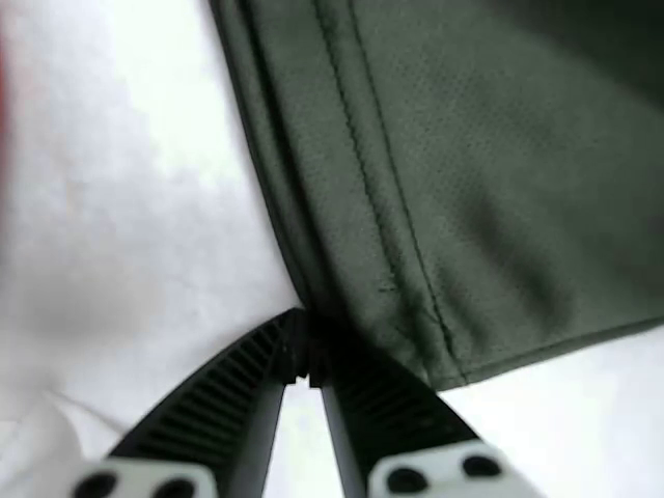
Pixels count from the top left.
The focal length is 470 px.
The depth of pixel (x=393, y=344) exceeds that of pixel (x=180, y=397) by 29 mm.
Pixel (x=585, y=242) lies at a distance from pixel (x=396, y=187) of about 50 mm.
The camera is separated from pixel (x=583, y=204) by 116 mm.
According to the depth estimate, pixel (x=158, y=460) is 79 mm from the camera.
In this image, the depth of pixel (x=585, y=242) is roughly 118 mm.
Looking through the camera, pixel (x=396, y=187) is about 113 mm away.
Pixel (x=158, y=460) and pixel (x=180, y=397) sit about 15 mm from each other.
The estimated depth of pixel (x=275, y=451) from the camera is 131 mm.
